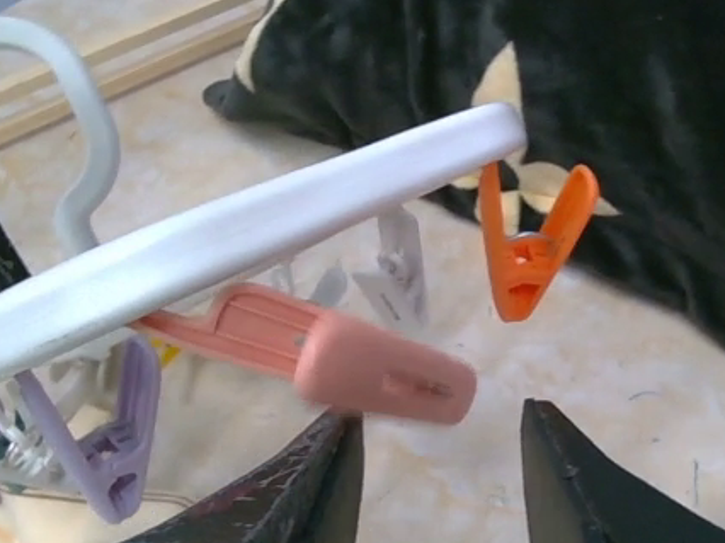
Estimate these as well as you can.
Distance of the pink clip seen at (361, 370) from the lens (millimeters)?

131

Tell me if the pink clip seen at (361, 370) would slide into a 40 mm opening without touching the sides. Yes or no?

Yes

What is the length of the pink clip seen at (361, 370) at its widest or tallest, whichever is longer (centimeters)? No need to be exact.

6

